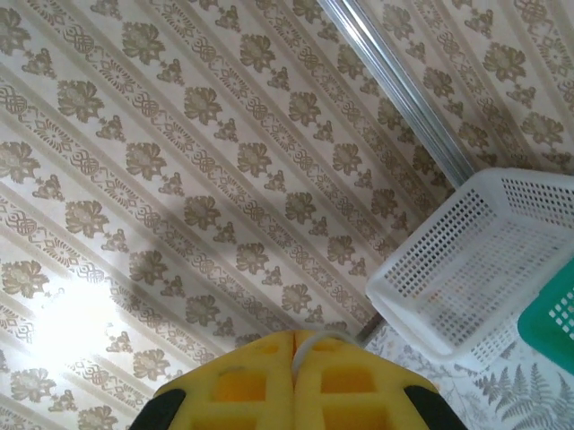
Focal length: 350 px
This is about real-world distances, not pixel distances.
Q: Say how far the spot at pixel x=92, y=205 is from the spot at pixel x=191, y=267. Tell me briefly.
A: Around 20.3 centimeters, point to point.
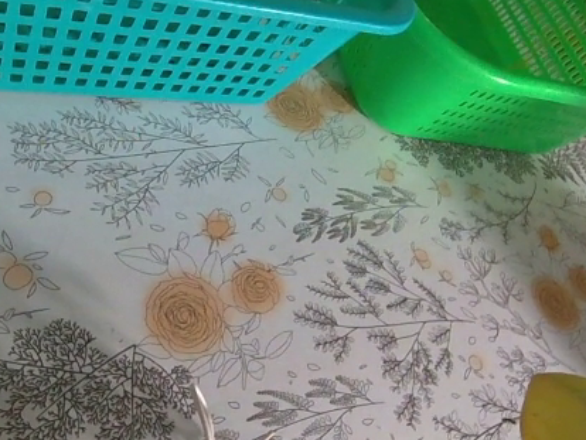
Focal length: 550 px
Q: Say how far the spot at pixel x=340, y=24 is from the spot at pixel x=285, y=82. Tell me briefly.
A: Around 7.7 centimeters, point to point.
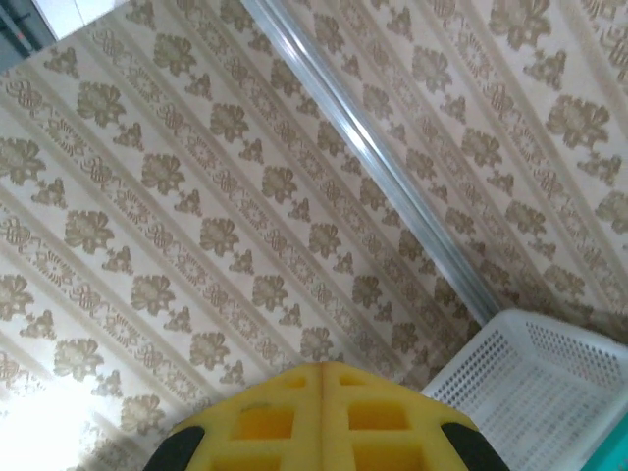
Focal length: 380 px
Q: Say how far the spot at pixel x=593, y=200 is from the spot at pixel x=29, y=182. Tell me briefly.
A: Around 76.8 centimeters, point to point.
